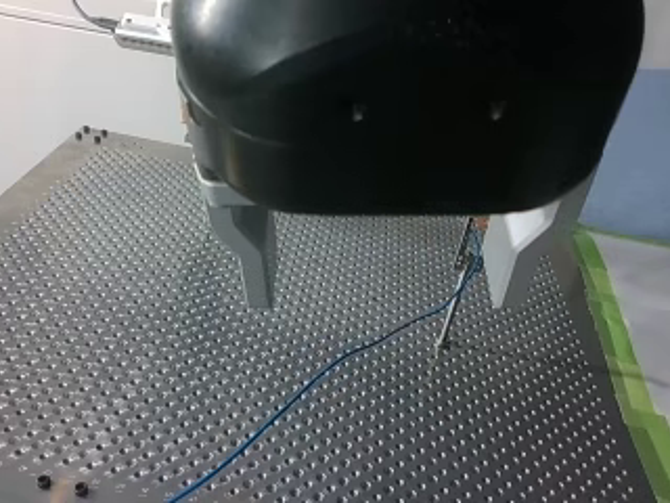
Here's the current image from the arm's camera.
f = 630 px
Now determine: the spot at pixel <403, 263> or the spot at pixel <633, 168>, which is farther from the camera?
The spot at pixel <633, 168>.

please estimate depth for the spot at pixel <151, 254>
79.2 centimeters.

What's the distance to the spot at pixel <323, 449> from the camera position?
57.6 centimeters.

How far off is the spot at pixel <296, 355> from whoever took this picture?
67.7 centimeters.

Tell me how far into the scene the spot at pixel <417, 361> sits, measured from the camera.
70.0 centimeters.

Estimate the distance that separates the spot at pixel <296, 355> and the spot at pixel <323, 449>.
12.7 centimeters.

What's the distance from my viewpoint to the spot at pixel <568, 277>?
91.1 centimeters.

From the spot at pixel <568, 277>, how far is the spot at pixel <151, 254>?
57.5 centimeters.

